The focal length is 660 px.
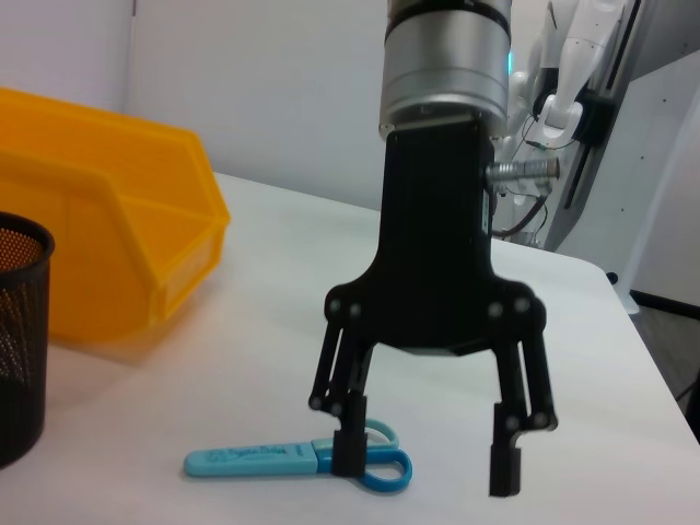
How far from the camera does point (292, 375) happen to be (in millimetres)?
441

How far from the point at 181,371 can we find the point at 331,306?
19.3cm

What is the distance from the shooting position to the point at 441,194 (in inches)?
9.70

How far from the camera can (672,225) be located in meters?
2.56

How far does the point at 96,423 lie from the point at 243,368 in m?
0.10

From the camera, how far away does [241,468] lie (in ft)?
1.12

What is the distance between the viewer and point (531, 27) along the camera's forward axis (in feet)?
8.02

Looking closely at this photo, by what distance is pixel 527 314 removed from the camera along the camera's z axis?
233mm

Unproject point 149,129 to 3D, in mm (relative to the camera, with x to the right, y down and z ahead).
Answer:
(-142, -100, 492)

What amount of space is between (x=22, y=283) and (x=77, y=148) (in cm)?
24.2

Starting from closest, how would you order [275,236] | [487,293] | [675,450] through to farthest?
[487,293] < [675,450] < [275,236]

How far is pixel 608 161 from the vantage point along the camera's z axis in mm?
1936

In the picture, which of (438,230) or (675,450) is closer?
(438,230)

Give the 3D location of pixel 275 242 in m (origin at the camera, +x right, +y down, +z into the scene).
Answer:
(-0.066, -0.023, 0.655)

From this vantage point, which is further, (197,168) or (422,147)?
(197,168)

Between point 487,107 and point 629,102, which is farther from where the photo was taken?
point 629,102

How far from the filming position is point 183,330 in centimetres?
46.5

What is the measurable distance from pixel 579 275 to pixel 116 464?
0.56 meters

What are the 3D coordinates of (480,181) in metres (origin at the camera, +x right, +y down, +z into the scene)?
(0.050, -0.031, 0.242)

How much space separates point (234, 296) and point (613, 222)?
5.704 feet

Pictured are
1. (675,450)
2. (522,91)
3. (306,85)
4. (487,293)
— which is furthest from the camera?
(522,91)

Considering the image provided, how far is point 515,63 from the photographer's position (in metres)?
2.50

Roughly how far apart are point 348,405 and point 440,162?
0.10 m
